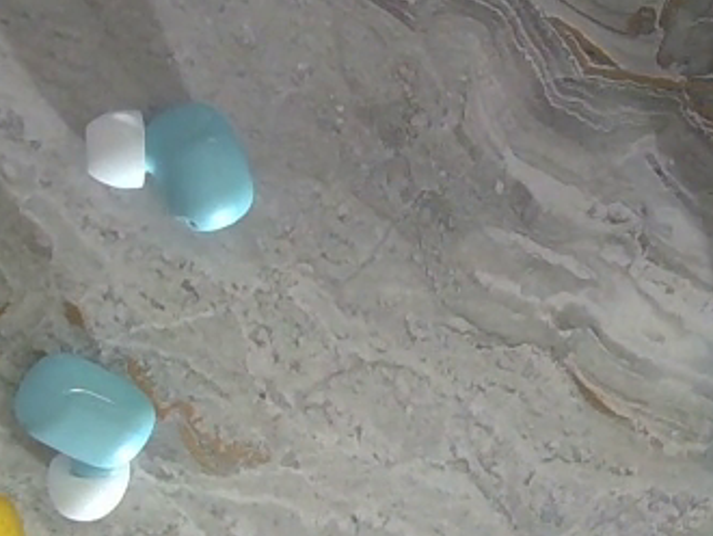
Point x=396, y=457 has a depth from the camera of 17.8cm.
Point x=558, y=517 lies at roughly 20.1cm from the camera.
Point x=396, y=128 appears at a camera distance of 16.8cm.
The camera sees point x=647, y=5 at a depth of 19.4cm.
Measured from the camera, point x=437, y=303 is 17.7cm away.
